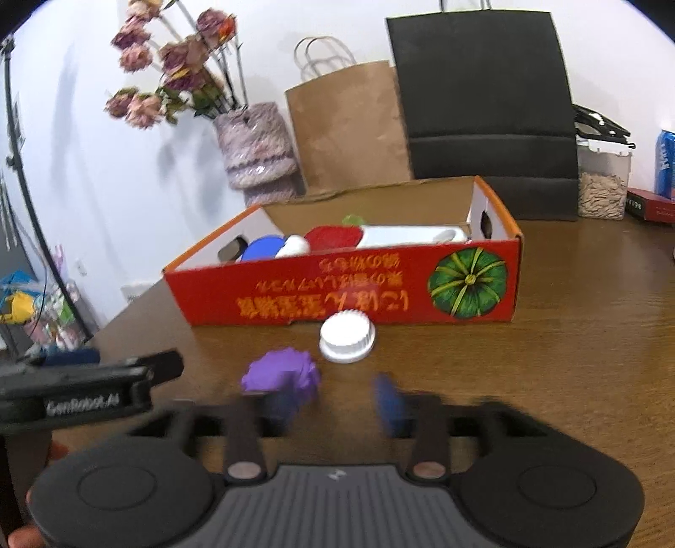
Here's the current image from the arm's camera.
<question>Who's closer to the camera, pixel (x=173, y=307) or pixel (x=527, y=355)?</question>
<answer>pixel (x=527, y=355)</answer>
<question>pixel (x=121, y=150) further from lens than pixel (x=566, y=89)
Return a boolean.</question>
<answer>true</answer>
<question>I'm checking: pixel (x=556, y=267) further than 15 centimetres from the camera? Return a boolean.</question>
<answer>true</answer>
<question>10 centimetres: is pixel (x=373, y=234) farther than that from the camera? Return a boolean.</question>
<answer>true</answer>
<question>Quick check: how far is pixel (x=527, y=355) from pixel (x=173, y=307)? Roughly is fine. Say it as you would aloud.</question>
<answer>forty centimetres</answer>
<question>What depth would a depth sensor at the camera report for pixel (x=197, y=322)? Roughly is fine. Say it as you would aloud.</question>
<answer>thirty-two centimetres</answer>
